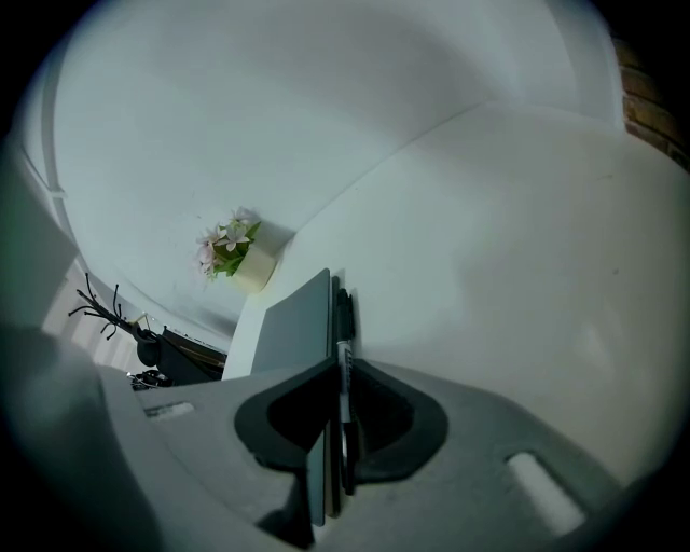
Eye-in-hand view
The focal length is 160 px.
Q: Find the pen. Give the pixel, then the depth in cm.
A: (342, 325), 14 cm
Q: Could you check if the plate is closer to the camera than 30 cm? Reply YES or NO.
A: I can't answer that: there isn't a plate in the photo.
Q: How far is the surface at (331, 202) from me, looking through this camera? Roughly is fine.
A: It's about 37 cm away.
